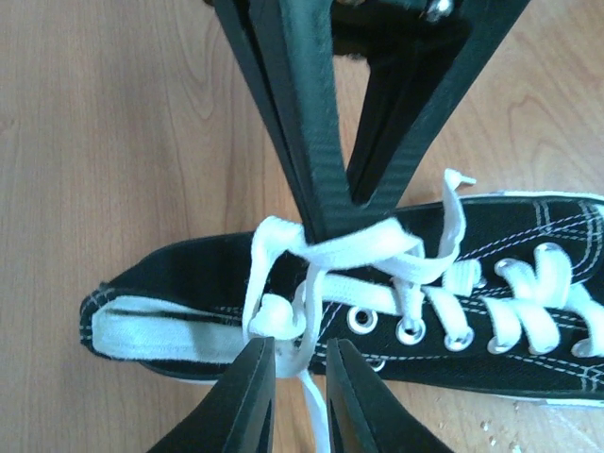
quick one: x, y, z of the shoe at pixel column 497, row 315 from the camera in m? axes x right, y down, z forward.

[0.067, 0.029, 0.123]

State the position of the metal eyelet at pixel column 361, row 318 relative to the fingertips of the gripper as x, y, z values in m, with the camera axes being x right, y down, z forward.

[0.020, -0.004, 0.028]

